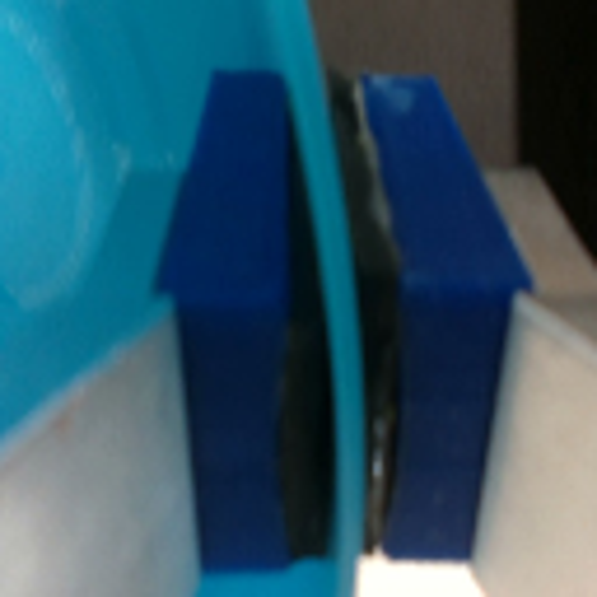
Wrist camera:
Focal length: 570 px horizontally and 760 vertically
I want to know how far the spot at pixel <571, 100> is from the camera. Roughly 561 mm
